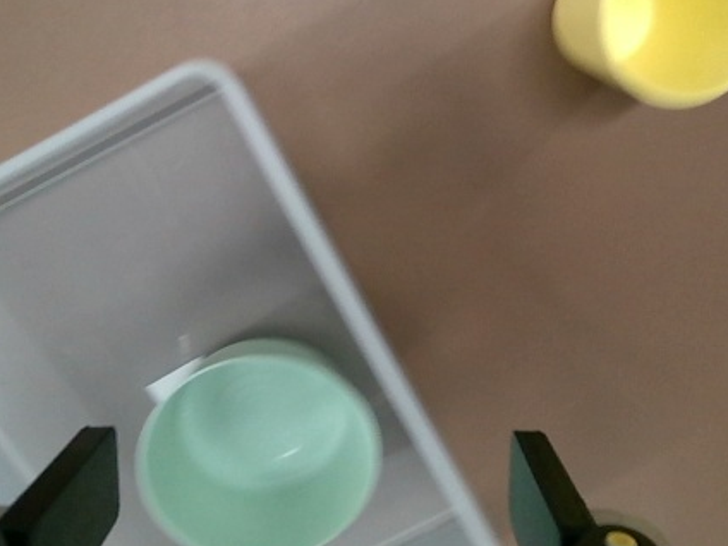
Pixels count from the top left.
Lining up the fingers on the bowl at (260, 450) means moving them 4.8 cm left and 11.1 cm down.
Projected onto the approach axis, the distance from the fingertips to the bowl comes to 21.7 cm.
